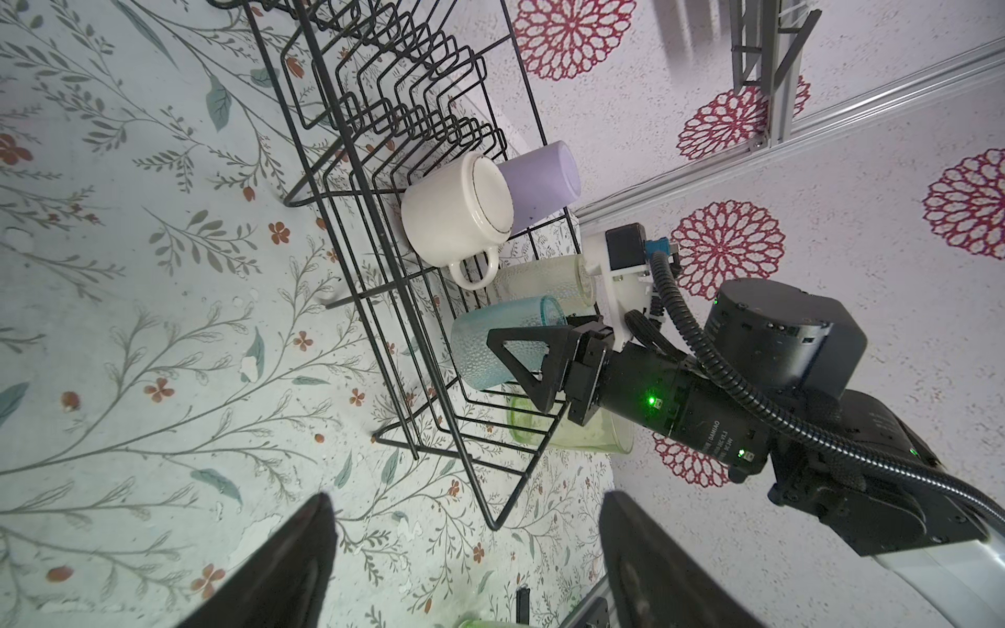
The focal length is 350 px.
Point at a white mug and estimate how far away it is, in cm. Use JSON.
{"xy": [458, 203], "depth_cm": 30.1}
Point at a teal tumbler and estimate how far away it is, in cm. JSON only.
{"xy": [483, 371], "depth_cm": 34.4}
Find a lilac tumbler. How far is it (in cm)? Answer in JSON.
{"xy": [542, 175], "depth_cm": 36.3}
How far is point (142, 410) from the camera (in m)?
0.19
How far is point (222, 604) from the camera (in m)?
0.07
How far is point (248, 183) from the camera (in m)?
0.26
